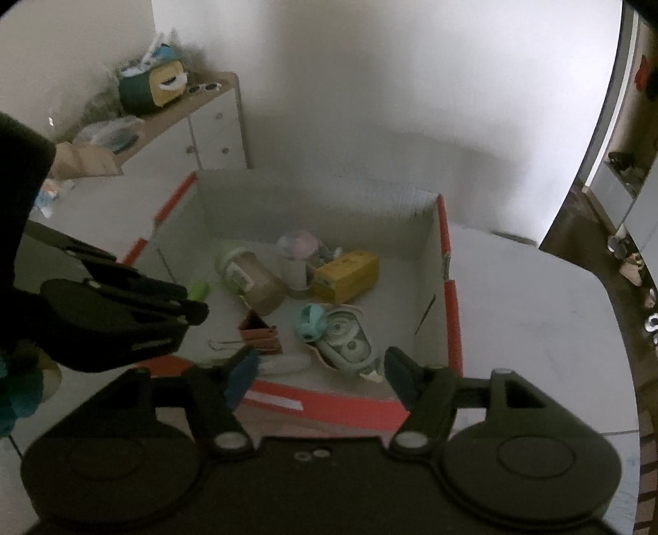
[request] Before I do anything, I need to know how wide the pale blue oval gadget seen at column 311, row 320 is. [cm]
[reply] 2.8 centimeters
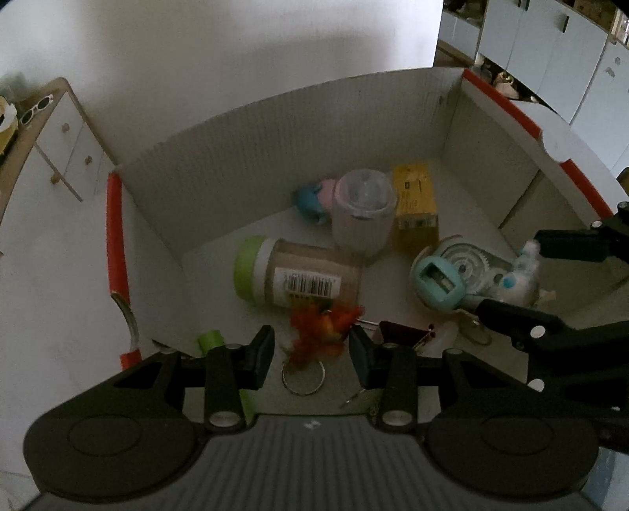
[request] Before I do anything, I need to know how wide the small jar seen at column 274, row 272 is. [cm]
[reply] 3.8 centimeters
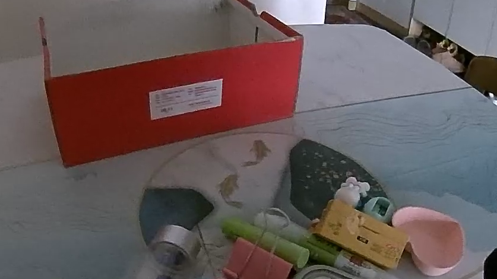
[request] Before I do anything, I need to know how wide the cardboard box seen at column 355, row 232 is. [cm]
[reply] 3.2 centimeters
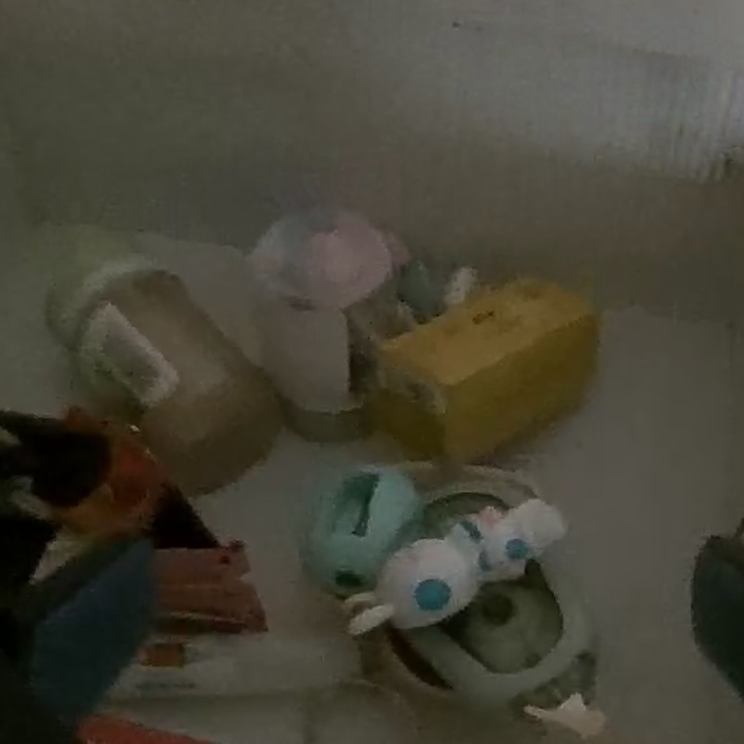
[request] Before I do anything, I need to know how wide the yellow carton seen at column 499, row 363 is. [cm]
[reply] 4.2 centimeters
